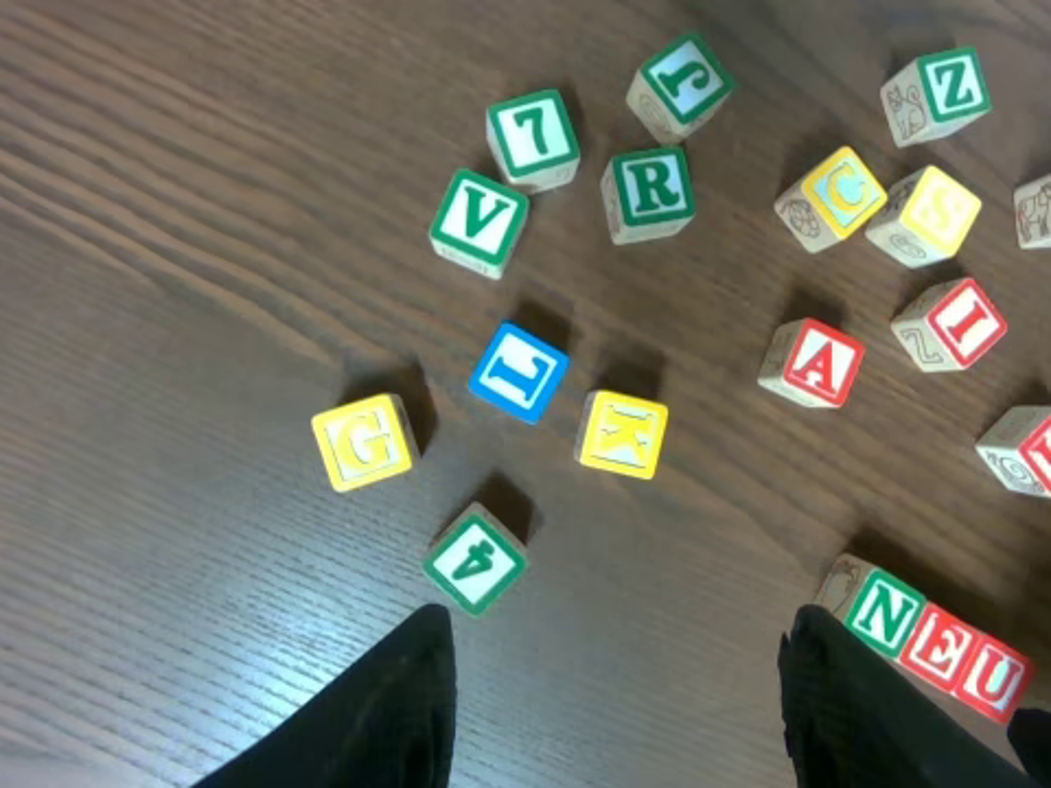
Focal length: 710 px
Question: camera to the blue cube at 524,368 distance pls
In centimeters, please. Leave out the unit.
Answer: 27.4

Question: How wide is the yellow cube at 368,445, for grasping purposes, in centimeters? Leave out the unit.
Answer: 3.3

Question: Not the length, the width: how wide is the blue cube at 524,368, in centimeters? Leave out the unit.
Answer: 3.0

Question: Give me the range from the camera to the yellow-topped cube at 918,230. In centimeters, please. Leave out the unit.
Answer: 30.1

